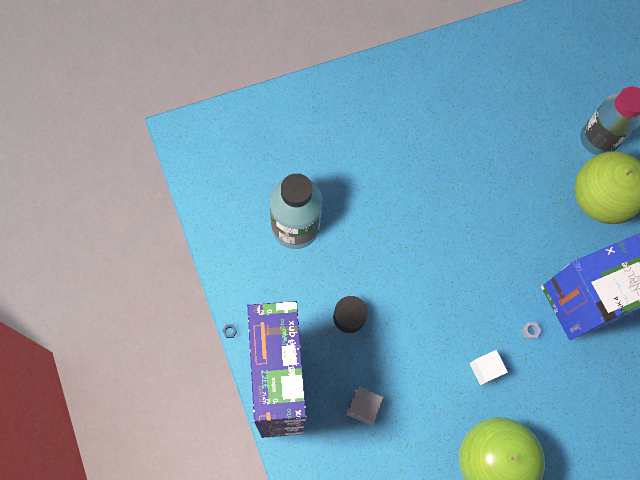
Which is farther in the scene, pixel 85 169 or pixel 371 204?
pixel 85 169

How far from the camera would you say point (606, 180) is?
776 mm

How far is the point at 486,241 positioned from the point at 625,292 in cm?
16.1

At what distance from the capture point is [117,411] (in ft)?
5.184

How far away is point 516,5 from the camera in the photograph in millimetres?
919

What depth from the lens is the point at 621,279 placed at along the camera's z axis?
0.713 m

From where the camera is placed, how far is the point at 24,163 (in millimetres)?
1748

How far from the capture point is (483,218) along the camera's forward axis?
82.9cm

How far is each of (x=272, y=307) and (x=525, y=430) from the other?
0.278m

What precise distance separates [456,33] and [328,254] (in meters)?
0.319

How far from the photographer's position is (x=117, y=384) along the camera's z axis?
1.598m

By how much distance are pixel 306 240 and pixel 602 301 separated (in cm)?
29.7

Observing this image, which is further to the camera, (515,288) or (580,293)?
(515,288)

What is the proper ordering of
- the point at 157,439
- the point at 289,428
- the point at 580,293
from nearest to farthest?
the point at 289,428
the point at 580,293
the point at 157,439

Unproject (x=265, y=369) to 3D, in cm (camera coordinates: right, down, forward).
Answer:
(-4.2, 10.0, 58.4)

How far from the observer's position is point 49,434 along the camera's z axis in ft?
4.526

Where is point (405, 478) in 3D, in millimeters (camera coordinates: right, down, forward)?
(84, 234, 739)
